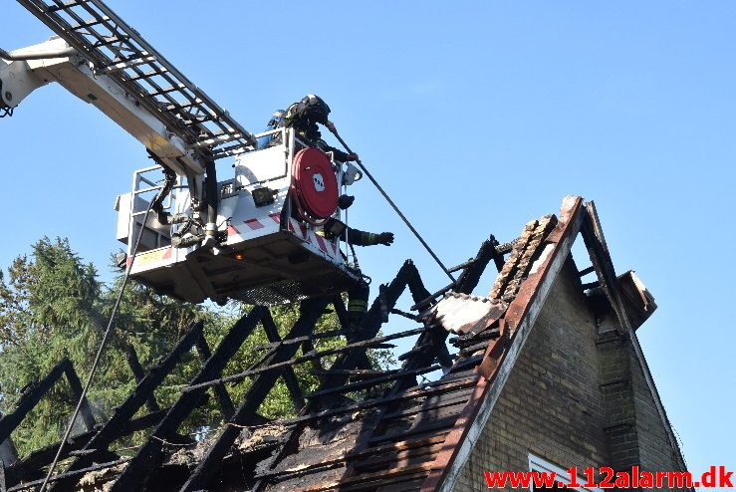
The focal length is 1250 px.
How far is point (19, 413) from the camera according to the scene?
1658 centimetres

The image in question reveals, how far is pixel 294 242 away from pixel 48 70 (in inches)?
151

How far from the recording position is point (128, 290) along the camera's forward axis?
33469 mm

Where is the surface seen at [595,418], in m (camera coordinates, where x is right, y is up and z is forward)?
(2.49, -1.89, 13.70)

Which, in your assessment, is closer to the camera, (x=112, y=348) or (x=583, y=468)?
(x=583, y=468)

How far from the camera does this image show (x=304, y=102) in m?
16.1

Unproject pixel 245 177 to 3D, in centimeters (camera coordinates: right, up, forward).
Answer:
(-147, 82, 1504)

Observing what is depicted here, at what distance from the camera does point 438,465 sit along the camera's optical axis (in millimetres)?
10680

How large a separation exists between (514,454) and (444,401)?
84 centimetres

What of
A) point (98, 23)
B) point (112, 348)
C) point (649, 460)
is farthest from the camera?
point (112, 348)

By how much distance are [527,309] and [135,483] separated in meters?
4.58

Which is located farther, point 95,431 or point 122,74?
point 95,431

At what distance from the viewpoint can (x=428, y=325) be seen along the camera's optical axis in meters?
13.3

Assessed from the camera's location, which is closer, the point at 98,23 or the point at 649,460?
the point at 98,23

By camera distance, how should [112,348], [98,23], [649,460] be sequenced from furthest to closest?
[112,348]
[649,460]
[98,23]

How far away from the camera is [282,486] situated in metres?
12.2

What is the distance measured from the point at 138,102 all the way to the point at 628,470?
6501 mm

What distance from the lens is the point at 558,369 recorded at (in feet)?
43.8

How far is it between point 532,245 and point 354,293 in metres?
3.29

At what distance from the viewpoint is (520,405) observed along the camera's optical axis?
12367 millimetres

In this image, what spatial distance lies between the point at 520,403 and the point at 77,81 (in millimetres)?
5444

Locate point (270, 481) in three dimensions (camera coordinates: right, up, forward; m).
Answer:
(-0.97, -2.34, 12.41)

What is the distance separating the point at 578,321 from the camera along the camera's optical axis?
46.8 ft
